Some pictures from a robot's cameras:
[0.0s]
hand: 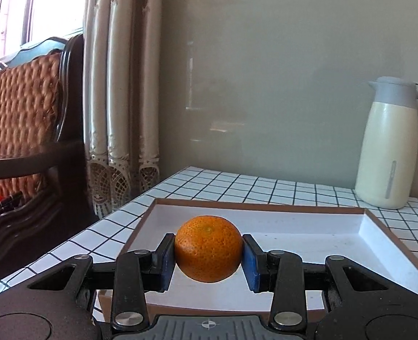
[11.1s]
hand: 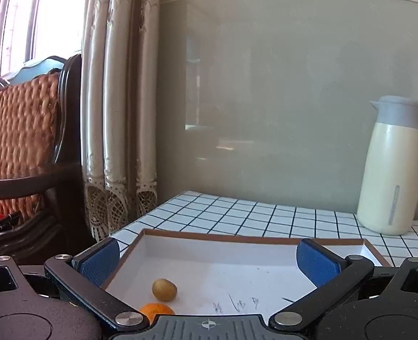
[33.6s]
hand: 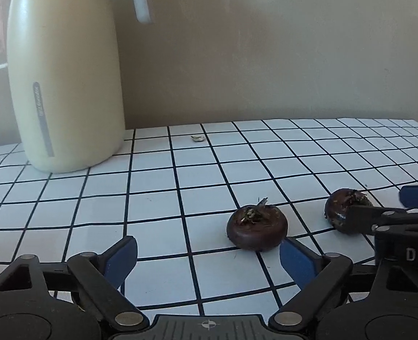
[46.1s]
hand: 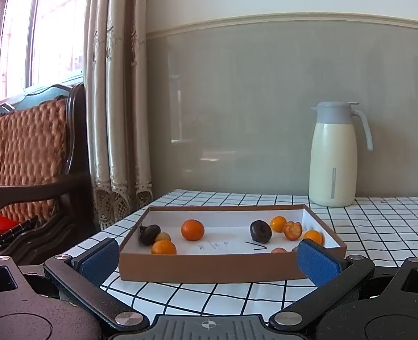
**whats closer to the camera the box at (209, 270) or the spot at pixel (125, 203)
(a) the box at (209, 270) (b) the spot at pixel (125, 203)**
a

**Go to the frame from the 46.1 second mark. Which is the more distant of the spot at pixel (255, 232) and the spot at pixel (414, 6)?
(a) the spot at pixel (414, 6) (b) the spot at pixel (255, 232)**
a

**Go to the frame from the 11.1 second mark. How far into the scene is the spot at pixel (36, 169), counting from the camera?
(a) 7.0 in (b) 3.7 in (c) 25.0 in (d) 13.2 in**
c

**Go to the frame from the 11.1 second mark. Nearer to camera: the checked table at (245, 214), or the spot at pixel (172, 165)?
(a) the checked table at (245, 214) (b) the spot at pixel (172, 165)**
a

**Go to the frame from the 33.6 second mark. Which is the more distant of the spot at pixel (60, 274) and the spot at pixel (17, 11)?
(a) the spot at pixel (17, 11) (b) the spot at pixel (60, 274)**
a

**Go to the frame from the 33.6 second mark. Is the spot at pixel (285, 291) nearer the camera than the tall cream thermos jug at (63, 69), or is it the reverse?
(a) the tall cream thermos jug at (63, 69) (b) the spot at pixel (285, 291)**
b

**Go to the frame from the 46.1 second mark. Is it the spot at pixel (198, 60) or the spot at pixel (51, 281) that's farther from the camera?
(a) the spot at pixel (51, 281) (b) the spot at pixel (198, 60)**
b

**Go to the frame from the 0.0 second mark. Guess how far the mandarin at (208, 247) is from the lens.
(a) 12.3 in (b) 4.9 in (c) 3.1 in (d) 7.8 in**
b

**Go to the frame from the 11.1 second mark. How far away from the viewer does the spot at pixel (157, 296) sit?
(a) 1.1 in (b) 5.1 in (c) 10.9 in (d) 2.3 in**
c

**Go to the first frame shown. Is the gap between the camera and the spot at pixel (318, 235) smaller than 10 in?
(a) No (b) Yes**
a

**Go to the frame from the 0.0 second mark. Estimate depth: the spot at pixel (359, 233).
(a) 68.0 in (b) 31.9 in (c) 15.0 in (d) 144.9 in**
c

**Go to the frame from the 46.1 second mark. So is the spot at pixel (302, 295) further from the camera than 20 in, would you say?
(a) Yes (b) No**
b

